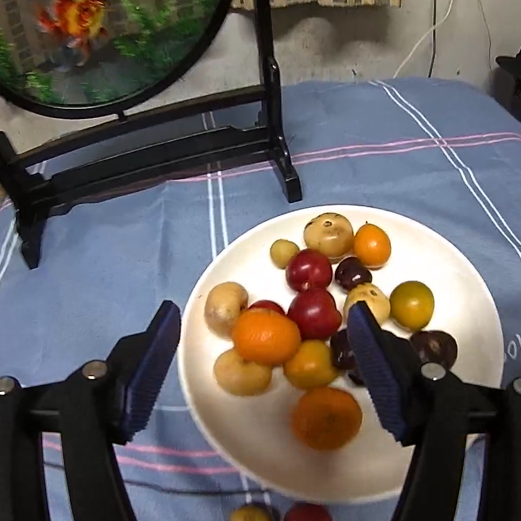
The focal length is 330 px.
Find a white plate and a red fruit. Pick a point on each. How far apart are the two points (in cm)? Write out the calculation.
White plate: pixel (249, 429), depth ≈ 20.2 cm
Red fruit: pixel (309, 270), depth ≈ 26.1 cm
Offset across the image ≈ 11.8 cm
Depth offset = 26.1 - 20.2 = 5.9 cm
Straight-line distance = sqrt(offset across the image^2 + depth offset^2) = sqrt(11.8^2 + 5.9^2) = 13.2 cm
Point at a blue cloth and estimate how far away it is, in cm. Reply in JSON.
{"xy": [431, 152], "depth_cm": 39.1}
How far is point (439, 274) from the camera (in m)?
0.266
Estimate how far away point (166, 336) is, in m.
0.100
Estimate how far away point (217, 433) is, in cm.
18.6
